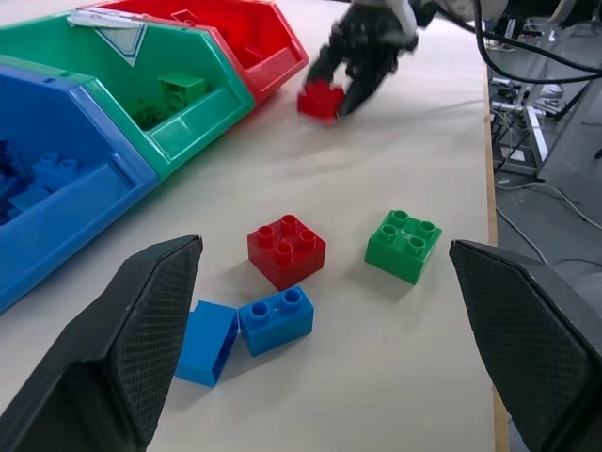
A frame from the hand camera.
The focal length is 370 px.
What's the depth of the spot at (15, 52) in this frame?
approximately 28.8 centimetres
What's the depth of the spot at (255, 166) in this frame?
approximately 29.4 centimetres
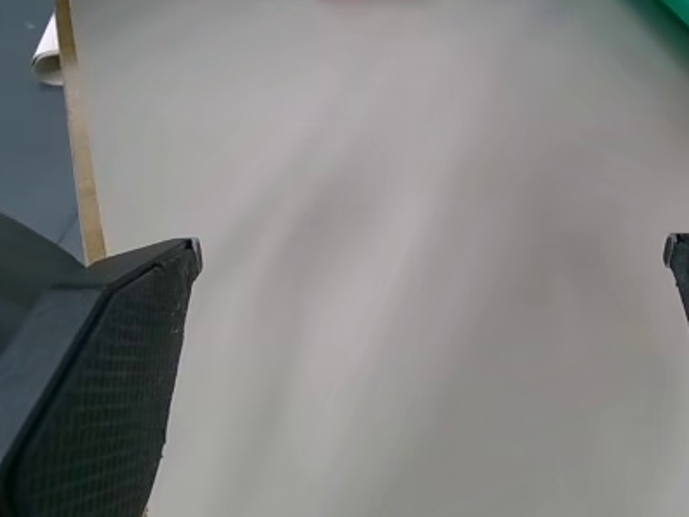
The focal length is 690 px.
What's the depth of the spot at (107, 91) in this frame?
approximately 24.2 centimetres
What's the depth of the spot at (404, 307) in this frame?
approximately 18.4 centimetres
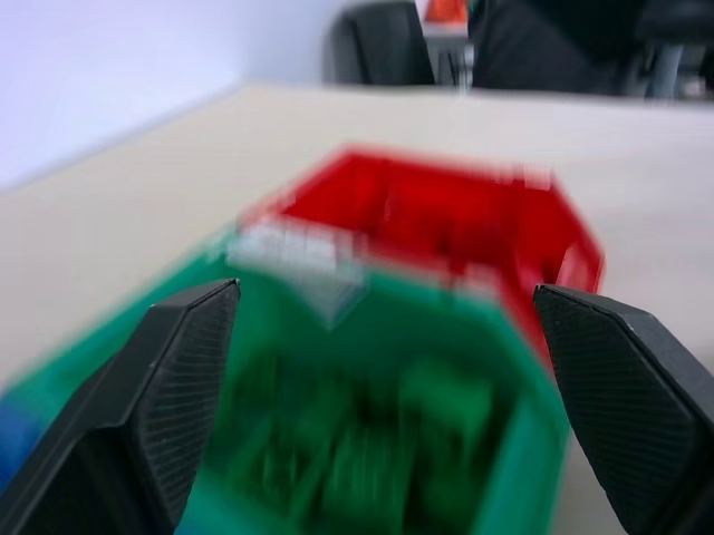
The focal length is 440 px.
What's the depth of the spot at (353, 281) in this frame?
approximately 19.7 centimetres
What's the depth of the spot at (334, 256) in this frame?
approximately 20.7 centimetres
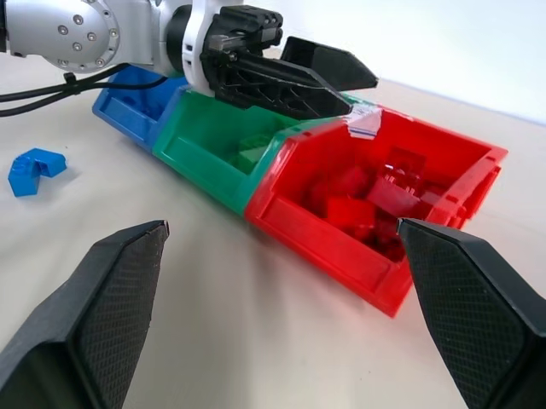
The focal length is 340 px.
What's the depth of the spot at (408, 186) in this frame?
approximately 26.1 centimetres
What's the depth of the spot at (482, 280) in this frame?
approximately 6.6 centimetres
